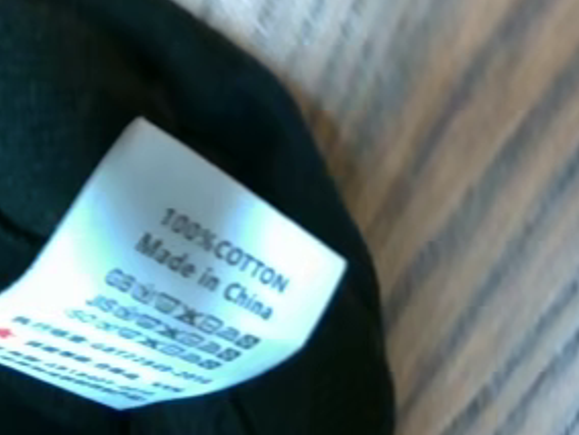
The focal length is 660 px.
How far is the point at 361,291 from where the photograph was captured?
3.49 inches

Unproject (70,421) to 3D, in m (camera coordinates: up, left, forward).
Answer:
(-0.031, 0.033, 0.097)

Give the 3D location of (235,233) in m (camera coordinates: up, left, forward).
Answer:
(-0.002, 0.006, 0.073)

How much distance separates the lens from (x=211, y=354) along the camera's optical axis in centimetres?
7.5

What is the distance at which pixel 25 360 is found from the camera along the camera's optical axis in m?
0.075

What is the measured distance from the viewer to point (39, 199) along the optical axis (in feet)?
0.220

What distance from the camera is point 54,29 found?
72 millimetres

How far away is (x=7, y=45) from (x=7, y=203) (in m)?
0.017

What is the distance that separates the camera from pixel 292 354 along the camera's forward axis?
7.9 centimetres

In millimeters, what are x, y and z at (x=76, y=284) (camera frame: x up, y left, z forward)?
(-7, 22, 67)

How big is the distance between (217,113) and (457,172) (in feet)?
0.111

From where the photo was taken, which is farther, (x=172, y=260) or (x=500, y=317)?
(x=500, y=317)

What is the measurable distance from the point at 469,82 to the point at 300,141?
0.024m

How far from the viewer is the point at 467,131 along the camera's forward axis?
9.1 cm

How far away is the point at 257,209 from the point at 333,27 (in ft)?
0.105

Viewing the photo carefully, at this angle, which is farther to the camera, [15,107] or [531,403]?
[531,403]

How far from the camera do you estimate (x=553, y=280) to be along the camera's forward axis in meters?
0.093

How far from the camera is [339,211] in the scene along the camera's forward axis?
90 millimetres

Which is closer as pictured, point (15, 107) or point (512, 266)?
point (15, 107)

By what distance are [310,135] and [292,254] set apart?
0.021 m

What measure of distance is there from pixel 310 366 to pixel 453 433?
0.032 m
